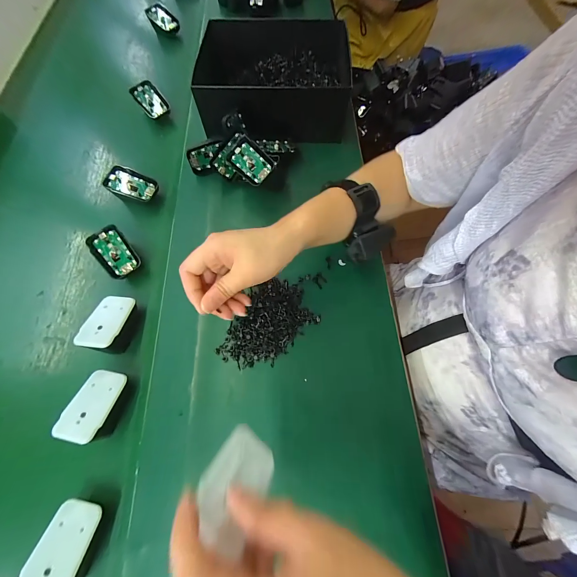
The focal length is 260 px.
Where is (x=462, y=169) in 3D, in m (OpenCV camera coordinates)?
(0.165, -0.113, 0.249)

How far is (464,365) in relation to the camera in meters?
0.293

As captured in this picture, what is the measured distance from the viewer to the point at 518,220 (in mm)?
202

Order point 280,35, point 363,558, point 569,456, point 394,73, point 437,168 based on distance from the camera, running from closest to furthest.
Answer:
1. point 363,558
2. point 569,456
3. point 437,168
4. point 280,35
5. point 394,73

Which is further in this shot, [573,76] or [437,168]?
[437,168]

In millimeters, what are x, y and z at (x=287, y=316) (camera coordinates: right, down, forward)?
(-1, 35, 327)

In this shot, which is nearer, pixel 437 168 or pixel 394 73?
pixel 437 168

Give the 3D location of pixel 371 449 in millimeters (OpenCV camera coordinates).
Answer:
(82, 157, 255)

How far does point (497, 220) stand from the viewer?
0.214 metres

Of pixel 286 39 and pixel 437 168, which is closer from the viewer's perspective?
pixel 437 168

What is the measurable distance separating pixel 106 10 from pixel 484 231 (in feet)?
4.325

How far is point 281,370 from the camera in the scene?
311mm

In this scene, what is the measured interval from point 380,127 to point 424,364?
2.032 feet

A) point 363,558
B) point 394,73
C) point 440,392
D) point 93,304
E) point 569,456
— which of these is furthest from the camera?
point 394,73

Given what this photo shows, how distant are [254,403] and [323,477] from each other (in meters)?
0.100

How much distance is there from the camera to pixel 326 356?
317 millimetres

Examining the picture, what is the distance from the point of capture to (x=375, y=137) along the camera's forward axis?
2.225 ft

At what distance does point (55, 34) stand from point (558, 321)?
143.3 centimetres

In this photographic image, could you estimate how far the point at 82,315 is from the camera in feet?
1.140

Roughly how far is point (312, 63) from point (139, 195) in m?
0.378

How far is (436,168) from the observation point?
27.0 centimetres

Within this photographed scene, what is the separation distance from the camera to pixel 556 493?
0.204 metres

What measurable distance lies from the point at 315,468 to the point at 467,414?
18.6cm
